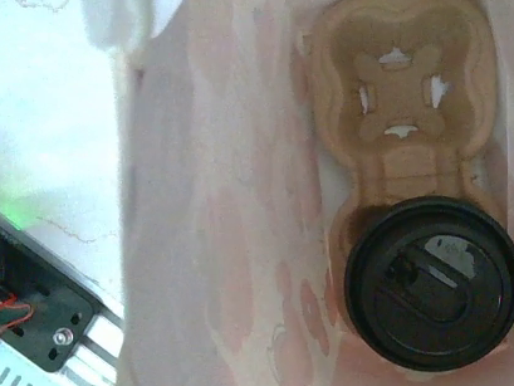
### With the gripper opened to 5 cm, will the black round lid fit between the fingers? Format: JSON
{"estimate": false}

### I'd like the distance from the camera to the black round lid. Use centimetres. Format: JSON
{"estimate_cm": 23.2}

